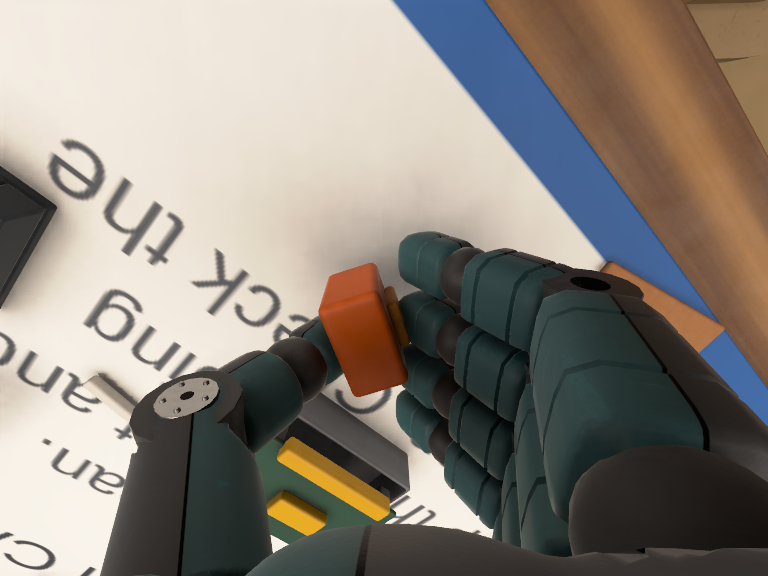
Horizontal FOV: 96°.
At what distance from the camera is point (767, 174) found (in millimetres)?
188

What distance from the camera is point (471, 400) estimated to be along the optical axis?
5.30 inches

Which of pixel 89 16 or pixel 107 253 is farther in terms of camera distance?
pixel 107 253

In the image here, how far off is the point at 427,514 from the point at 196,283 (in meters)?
0.266

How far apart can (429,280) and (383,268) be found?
0.073 metres

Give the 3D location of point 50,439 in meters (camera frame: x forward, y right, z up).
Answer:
(0.264, -0.255, -0.116)

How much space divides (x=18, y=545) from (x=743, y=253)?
62.2 cm

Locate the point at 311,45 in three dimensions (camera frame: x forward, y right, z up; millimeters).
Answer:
(159, -33, 112)

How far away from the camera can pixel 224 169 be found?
0.182m

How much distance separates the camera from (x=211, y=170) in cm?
18.2

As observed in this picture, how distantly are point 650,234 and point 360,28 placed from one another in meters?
0.188

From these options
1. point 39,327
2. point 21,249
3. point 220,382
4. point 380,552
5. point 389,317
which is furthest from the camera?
point 39,327

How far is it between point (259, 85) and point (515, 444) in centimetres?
18.5

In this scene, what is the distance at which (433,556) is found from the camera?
0.098 feet

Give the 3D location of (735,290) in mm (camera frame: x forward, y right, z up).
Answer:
(217, 220, -2)

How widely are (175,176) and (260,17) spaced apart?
88 millimetres

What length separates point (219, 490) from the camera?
82 mm

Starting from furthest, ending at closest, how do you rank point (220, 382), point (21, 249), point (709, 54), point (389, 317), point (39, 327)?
point (39, 327) > point (21, 249) > point (709, 54) > point (389, 317) > point (220, 382)

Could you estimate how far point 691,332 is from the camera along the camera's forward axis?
217 mm

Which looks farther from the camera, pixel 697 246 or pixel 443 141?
pixel 697 246

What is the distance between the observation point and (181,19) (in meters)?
0.155

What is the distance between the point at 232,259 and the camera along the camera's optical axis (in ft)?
0.666

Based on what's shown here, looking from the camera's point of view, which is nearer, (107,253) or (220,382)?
(220,382)
